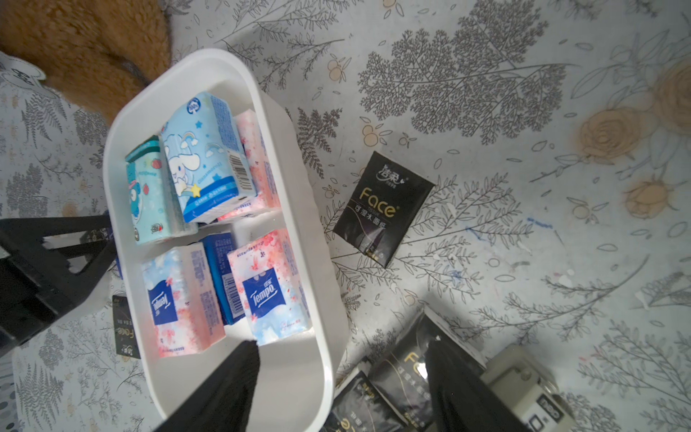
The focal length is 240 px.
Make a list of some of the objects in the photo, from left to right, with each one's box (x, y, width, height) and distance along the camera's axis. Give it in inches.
brown plush toy: [0, 0, 171, 123], 8.2 in
blue cartoon tissue pack: [125, 136, 73, 108], 7.1 in
pink floral tissue pack: [142, 243, 83, 114], 6.9 in
blue cartoon tissue pack: [161, 92, 95, 131], 6.3 in
blue cartoon tissue pack: [200, 233, 45, 92], 8.2 in
pink floral tissue pack: [218, 109, 62, 113], 7.3 in
pink floral tissue pack: [227, 229, 84, 117], 7.2 in
black tissue pack: [320, 367, 86, 65], 6.8 in
black tissue pack: [333, 152, 101, 115], 6.4 in
black tissue pack: [368, 307, 118, 125], 6.4 in

